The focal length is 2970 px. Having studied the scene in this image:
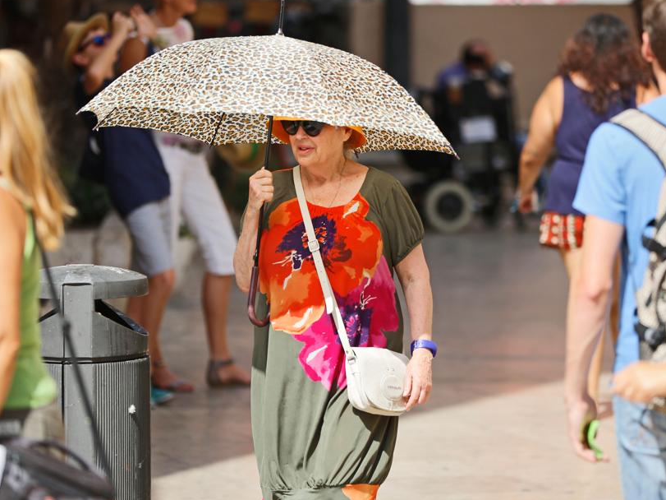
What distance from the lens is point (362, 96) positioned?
8.63 metres

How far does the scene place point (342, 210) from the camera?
8.56 meters

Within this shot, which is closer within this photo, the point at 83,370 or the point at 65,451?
the point at 65,451

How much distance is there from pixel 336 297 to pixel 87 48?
652 cm

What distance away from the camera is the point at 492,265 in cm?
2675

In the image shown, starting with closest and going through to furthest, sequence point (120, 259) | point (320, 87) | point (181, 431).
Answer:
point (320, 87) < point (181, 431) < point (120, 259)

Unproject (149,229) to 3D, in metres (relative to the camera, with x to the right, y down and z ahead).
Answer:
(-0.94, -0.11, 15.18)

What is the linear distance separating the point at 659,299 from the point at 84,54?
8273mm

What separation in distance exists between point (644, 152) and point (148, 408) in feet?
11.0

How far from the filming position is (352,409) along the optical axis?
27.8ft

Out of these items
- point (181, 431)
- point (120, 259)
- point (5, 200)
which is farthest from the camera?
point (120, 259)

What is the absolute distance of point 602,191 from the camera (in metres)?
7.11

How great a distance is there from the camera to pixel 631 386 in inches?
258

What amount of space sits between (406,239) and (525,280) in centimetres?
1629

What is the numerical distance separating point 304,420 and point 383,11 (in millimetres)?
33763

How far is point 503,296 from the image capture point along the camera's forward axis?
23.3m

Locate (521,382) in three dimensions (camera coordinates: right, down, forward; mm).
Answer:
(1066, 752, 16817)

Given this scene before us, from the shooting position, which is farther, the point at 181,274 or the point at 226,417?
the point at 181,274

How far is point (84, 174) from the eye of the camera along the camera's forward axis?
15.5m

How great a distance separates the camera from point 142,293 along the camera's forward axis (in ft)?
33.7

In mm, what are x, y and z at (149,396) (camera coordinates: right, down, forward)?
(-618, 492, 9976)

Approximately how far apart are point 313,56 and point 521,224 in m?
23.3

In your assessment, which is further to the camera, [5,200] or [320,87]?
[320,87]
